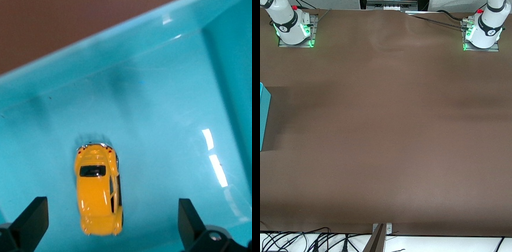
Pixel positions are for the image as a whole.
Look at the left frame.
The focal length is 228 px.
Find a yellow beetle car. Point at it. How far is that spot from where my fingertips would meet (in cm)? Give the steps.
Where the fingertips would meet: pixel (115, 204), depth: about 16.4 cm
Yellow beetle car: pixel (98, 197), depth: about 22.7 cm
Forward = object depth - fingertip depth = 22.7 - 16.4 = 6.3 cm
Right of the fingertips: about -2.1 cm
Down from the fingertips: about 1.7 cm
Distance = sqrt(forward^2 + right^2 + down^2) = sqrt(6.3^2 + (-2.1)^2 + 1.7^2) = 6.9 cm
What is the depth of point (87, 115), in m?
0.24
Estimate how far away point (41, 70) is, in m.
0.19
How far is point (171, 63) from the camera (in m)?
0.23
